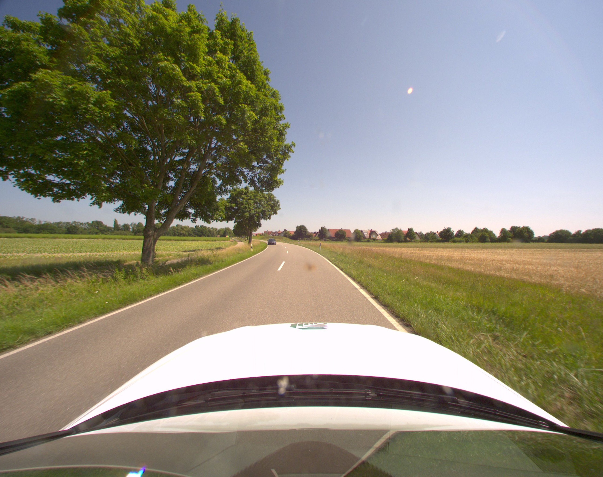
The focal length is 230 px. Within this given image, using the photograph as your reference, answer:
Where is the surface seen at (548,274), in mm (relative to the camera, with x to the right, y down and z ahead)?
(13239, 1975, 12280)

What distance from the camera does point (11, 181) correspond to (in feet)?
27.8

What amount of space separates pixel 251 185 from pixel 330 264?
734 centimetres

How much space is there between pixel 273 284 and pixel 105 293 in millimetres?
4698

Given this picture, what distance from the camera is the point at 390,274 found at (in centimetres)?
853

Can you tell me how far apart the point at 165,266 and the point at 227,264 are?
335 centimetres

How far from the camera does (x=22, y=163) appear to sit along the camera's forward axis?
7.18 metres

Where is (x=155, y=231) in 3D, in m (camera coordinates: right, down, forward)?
(-7.36, -0.28, 11.01)

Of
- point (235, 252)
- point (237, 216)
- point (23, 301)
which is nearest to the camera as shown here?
point (23, 301)

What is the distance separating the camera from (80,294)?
633cm

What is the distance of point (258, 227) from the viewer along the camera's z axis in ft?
131

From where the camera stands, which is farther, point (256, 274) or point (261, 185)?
point (261, 185)

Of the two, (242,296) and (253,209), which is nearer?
(242,296)

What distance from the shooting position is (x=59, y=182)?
7.80m

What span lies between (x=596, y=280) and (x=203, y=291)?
16993 mm

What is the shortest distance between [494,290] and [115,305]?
32.3 feet

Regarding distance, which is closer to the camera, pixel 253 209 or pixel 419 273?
pixel 419 273

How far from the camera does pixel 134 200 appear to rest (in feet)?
37.3

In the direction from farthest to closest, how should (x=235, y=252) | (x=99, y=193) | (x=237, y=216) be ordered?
(x=237, y=216)
(x=235, y=252)
(x=99, y=193)

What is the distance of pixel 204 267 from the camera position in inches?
457

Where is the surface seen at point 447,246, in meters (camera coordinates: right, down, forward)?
(35.40, 2.35, 56.51)

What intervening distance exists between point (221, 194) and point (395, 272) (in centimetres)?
1220

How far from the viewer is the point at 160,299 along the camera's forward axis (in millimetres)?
5805
